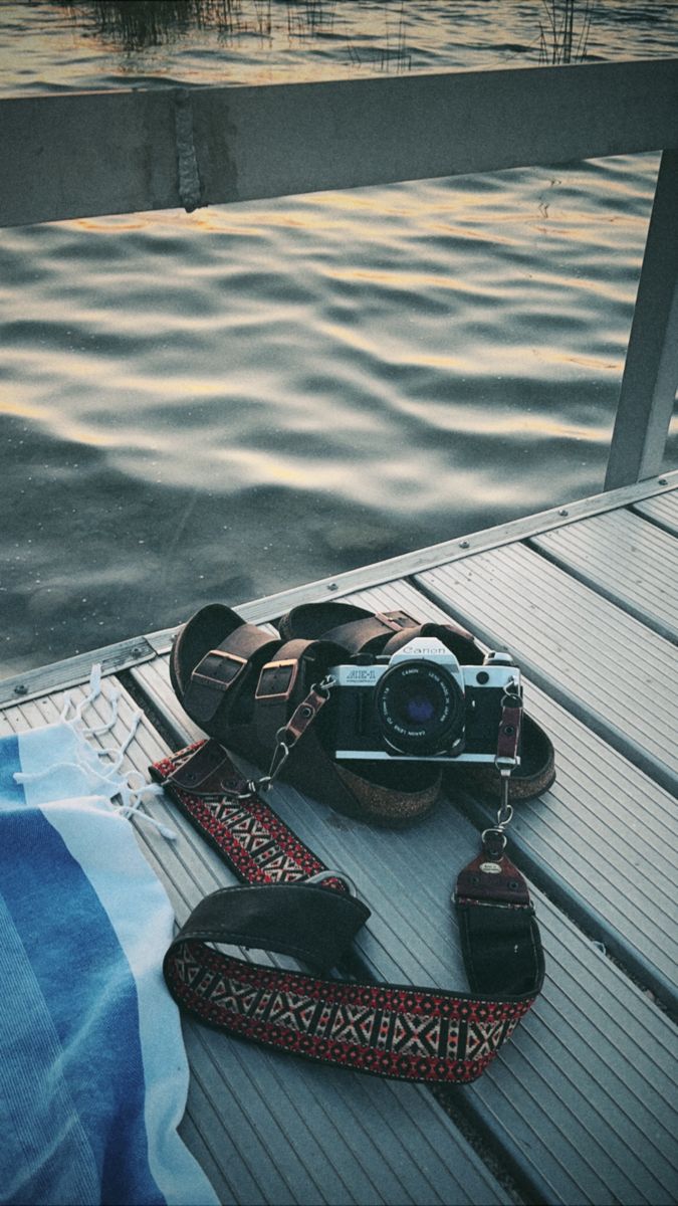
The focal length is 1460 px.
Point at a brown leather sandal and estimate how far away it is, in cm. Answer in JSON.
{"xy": [267, 701], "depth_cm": 106.4}
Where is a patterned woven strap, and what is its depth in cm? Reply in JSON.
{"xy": [324, 999], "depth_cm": 91.9}
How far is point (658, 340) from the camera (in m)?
1.388
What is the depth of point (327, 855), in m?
1.041
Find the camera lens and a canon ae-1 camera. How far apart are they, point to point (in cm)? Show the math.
Camera lens: pixel (419, 708), depth ~ 104.0 cm
Canon ae-1 camera: pixel (418, 705), depth ~ 104.1 cm
Gap across the image ~ 0.3 cm
Depth gap = 104.1 - 104.0 = 0.1 cm
Distance = sqrt(gap across the image**2 + depth gap**2) = sqrt(0.3**2 + 0.1**2) = 0.3 cm
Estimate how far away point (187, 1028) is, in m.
0.929
